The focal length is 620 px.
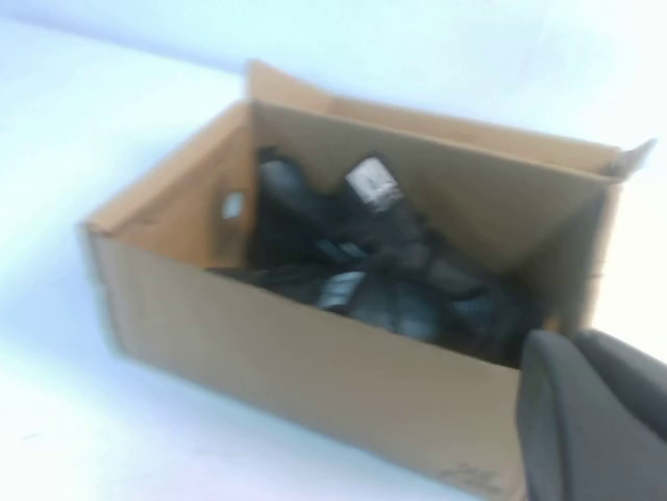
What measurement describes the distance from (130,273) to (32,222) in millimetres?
277

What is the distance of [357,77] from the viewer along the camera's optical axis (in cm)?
81.8

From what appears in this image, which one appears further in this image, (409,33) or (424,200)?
(409,33)

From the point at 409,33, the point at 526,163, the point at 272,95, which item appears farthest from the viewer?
the point at 409,33

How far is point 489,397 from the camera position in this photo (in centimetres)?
32.0

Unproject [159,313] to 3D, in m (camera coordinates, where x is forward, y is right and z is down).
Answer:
(0.424, -0.111, 0.038)

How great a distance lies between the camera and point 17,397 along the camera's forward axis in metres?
0.459

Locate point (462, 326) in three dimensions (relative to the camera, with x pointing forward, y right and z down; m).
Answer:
(0.401, 0.088, 0.044)

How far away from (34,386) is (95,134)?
39.5cm

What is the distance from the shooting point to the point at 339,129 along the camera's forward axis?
52.8 centimetres

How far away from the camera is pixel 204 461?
1.360 feet

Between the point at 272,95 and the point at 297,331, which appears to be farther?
the point at 272,95

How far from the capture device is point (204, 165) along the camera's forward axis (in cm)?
51.9

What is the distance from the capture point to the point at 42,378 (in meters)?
0.472

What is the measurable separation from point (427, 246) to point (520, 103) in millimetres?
338

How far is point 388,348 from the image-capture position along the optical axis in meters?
0.333

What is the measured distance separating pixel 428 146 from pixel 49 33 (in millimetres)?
798

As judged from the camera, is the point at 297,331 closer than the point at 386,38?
Yes

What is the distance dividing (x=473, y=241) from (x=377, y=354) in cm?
21.6

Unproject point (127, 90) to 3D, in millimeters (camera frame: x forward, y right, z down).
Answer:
(861, -269, -228)

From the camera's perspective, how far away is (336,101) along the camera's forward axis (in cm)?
74.3

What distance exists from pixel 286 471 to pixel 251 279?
137 millimetres

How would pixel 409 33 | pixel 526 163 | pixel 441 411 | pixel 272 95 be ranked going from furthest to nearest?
pixel 409 33
pixel 272 95
pixel 526 163
pixel 441 411
